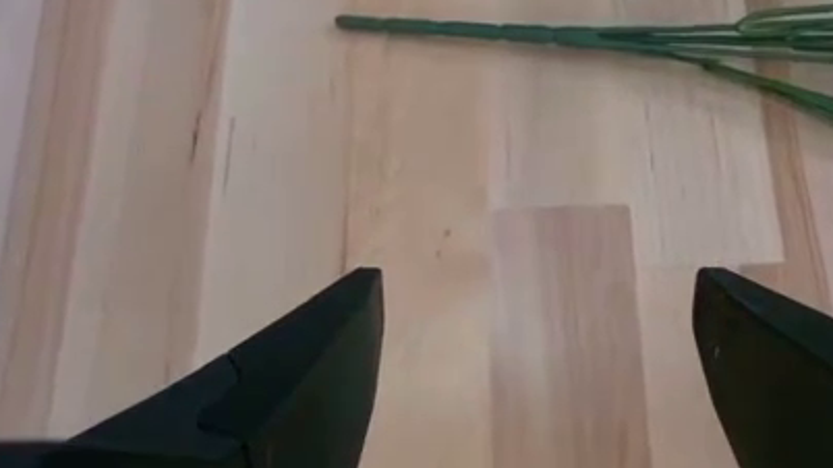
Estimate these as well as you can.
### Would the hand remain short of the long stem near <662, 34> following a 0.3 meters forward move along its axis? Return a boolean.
False

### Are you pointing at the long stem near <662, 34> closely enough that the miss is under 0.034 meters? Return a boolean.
False

